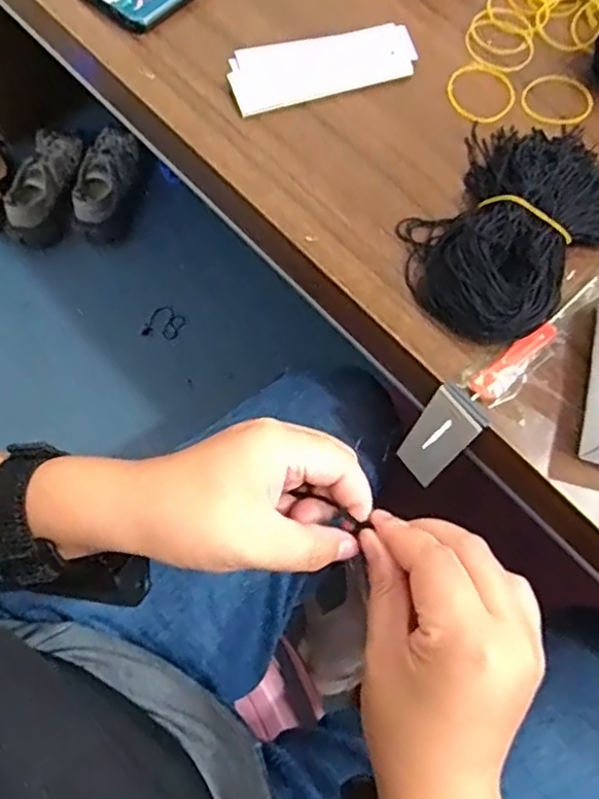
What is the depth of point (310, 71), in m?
0.44
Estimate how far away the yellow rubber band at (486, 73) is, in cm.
44.5
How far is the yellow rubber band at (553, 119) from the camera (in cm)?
44.6
